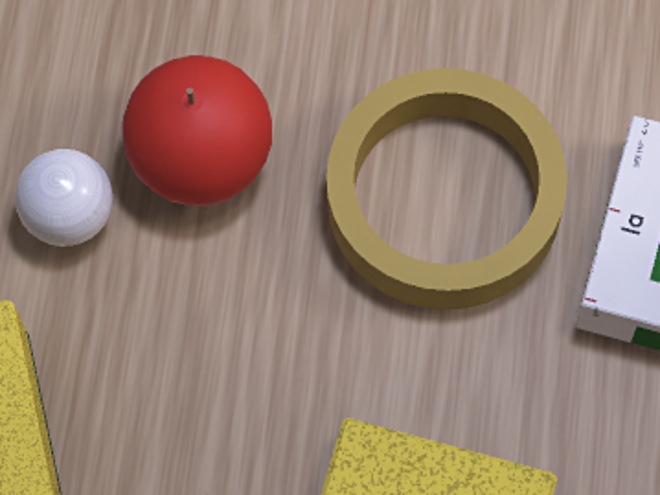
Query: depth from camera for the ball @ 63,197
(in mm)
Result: 815 millimeters
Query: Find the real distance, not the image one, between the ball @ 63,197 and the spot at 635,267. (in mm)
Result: 230 millimeters
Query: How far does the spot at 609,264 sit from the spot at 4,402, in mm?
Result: 245 millimeters
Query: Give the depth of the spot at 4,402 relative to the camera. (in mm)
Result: 783 millimeters
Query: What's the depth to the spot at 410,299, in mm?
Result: 830 millimeters
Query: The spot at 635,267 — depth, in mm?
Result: 810 millimeters
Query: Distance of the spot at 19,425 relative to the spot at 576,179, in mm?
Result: 255 millimeters
